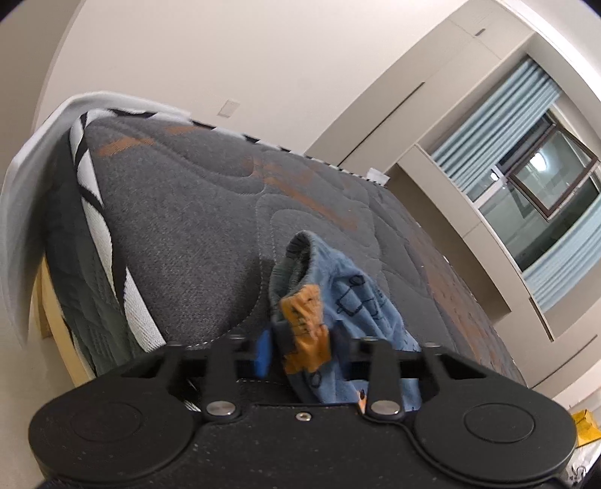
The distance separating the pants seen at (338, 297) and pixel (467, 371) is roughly eleven centimetres.
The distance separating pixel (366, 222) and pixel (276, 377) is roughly forty-four centimetres.
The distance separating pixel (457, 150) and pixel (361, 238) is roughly two hundred seven centimetres.
